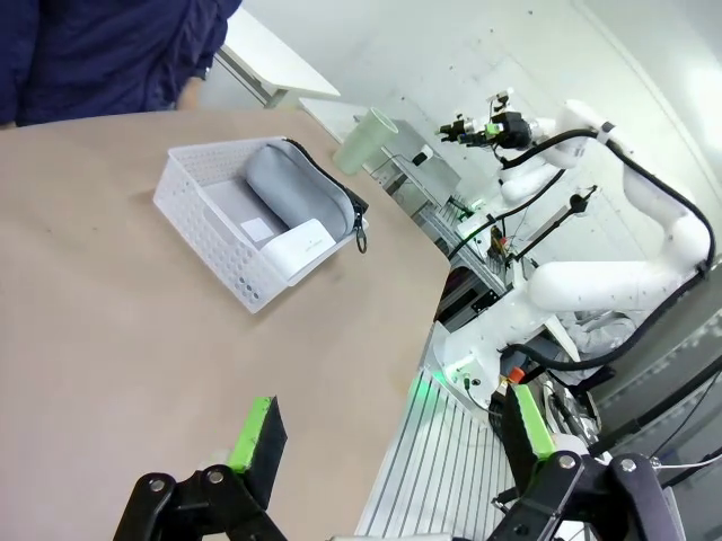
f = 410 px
[request] depth of pixel column 94, row 420
A: 5.8 in B: 10.3 in
[reply] B
[request] Tell me the distance from the camera to pixel column 113, row 345.
A: 12.4 in B: 21.4 in
[reply] A
[request] Taking depth into account, what's the distance between pixel column 595, row 21 and the basket at column 231, row 241?
A: 122.4 in B: 46.1 in C: 75.1 in
[reply] A
[request] What's the z-distance of the basket at column 231, row 241 from the camera?
A: 31.7 in B: 16.9 in C: 59.3 in
[reply] B
[request] I need to know: is pixel column 627, row 220 over 60 in from the camera?
A: No B: Yes
[reply] B
